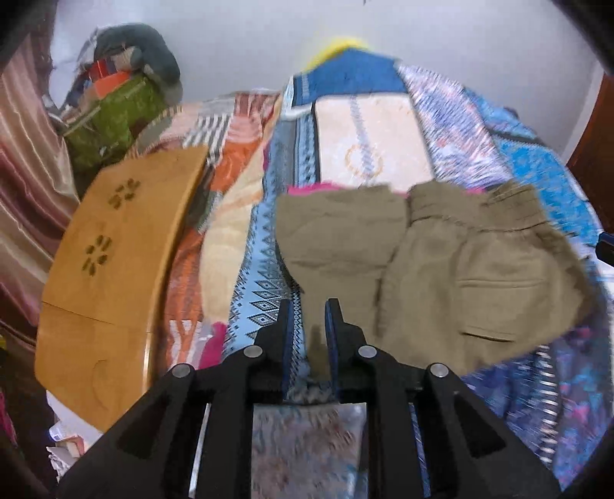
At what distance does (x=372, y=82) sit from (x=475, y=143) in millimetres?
212

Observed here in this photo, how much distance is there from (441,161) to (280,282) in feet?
0.927

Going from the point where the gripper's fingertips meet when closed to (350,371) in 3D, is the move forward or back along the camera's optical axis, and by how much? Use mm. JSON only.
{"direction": "back", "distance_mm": 59}

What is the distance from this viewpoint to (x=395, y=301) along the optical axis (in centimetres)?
17.3

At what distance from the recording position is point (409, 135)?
307mm

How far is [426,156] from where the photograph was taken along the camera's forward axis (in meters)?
0.299

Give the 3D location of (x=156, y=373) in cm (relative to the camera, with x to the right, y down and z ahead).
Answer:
(-18.0, 15.0, 20.7)

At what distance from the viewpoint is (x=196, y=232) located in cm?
35.0

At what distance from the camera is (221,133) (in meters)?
0.513

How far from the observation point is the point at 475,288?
0.162m

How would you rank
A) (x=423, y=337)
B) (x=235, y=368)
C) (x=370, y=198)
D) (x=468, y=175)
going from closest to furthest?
(x=235, y=368) < (x=423, y=337) < (x=370, y=198) < (x=468, y=175)

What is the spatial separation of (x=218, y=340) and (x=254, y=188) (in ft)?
0.700

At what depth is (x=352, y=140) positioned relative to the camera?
0.306m

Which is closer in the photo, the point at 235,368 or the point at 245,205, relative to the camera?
the point at 235,368

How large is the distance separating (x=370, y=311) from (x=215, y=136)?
0.541 m

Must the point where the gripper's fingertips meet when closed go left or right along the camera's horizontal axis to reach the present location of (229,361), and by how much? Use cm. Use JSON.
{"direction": "left", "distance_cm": 2.7}

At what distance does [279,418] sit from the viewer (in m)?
0.130

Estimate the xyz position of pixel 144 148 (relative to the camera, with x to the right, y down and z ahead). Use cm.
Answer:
(-44.6, -26.9, 48.3)

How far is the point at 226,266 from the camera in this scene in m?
0.233

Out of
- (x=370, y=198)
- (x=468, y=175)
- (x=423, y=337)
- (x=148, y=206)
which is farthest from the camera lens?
(x=148, y=206)

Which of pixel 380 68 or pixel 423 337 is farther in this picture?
pixel 380 68

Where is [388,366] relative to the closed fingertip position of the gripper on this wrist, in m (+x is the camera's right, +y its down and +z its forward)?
(0.027, 0.005, -0.062)

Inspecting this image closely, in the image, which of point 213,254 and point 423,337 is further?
point 213,254

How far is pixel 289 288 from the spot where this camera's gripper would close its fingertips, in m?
0.090

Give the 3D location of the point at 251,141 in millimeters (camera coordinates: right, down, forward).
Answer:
(-137, -256, 516)

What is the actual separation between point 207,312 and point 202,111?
60.7cm

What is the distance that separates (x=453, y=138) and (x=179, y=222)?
443mm
